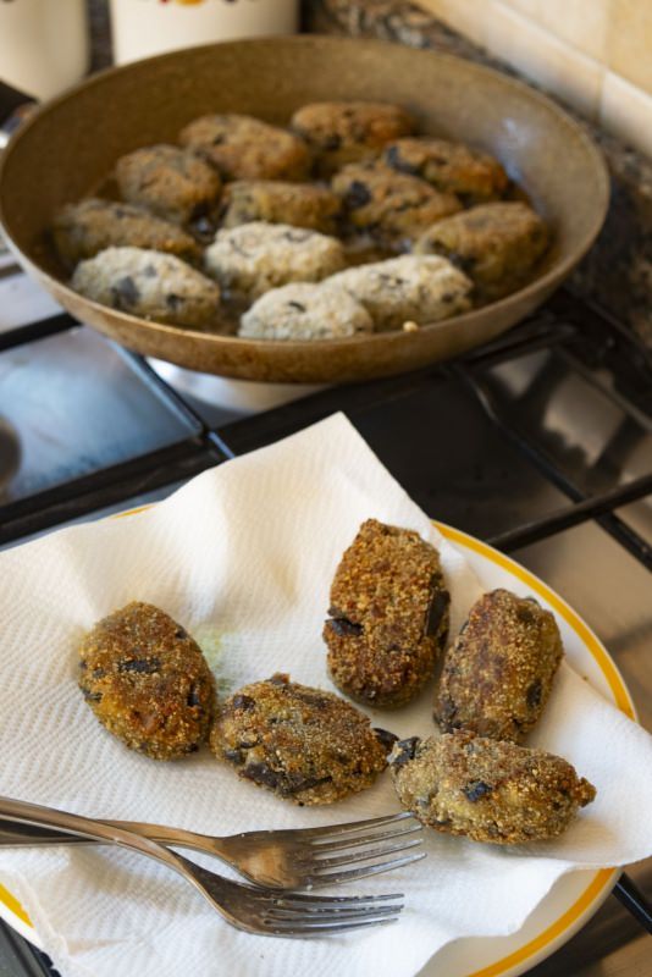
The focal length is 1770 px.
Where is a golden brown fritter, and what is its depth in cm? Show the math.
Position in the image: (487, 789)
Opposite edges: (392, 772), (590, 801)
Apparent size = √((590 - 392)² + (801 - 772)²) = 200 px
True size ≈ 7.3 cm
Distance from the camera = focal length · true size / apparent size = 1770 · 7.3 / 200 = 64.6 cm
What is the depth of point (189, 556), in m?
0.761
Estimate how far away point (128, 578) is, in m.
0.749
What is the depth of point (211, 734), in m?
0.691
